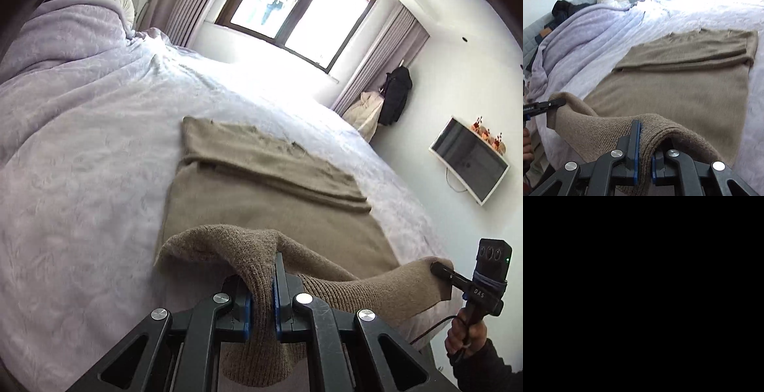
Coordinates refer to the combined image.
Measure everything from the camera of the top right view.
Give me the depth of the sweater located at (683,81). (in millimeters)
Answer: 293 millimeters.
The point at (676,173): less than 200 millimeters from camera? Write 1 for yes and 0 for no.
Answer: 1
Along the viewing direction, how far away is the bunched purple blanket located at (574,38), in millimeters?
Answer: 833 millimeters.
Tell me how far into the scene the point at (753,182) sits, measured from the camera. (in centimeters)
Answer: 10.6 centimeters.
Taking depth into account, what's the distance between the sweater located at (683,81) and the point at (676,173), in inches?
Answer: 9.5 inches.
